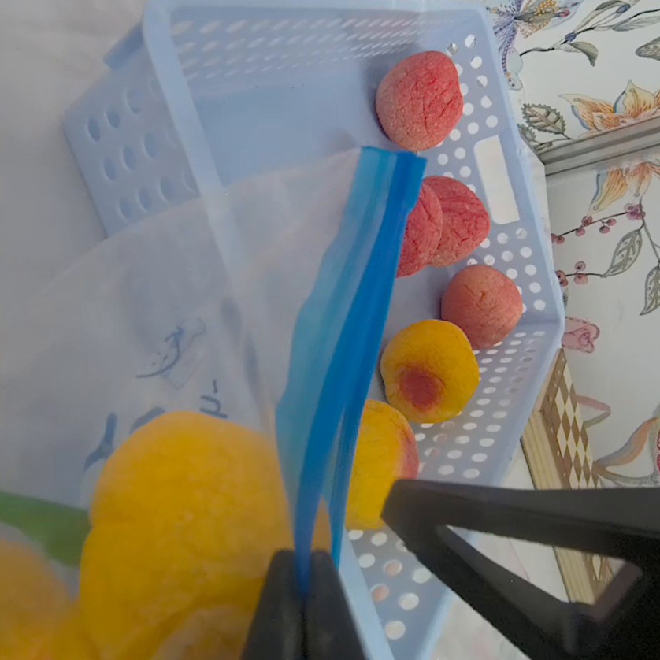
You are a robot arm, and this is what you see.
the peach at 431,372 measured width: 6 centimeters.
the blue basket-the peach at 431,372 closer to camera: The blue basket.
